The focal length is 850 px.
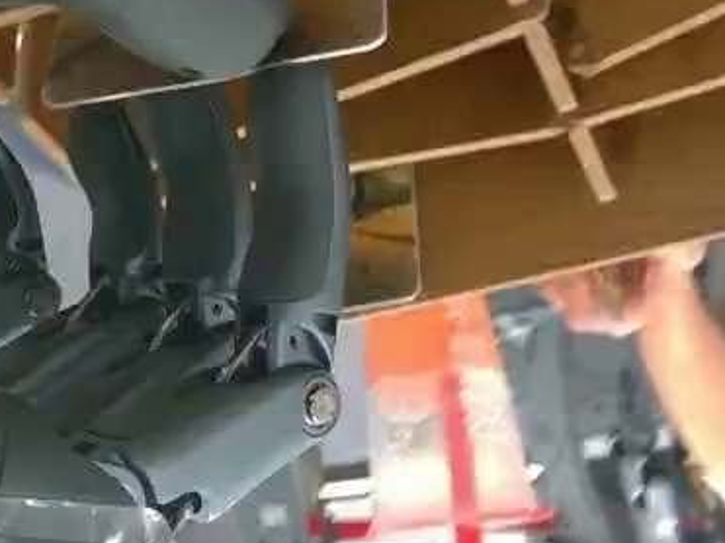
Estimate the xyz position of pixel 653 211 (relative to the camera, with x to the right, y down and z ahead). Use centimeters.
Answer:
(6.8, -1.4, 20.8)

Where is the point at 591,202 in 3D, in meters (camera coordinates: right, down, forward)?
(0.056, -0.017, 0.217)

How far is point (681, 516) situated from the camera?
1.84 meters

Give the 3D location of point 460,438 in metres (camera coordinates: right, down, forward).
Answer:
(0.045, 0.079, 0.412)

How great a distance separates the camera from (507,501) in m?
0.41

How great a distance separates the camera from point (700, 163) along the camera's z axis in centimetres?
20.4

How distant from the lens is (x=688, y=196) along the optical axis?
0.669 ft

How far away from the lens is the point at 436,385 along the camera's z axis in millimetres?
422

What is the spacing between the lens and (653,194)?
0.21m

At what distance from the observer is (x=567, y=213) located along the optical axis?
22.0 cm

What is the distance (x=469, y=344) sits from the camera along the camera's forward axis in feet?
1.41

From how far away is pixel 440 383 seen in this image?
42.1 cm
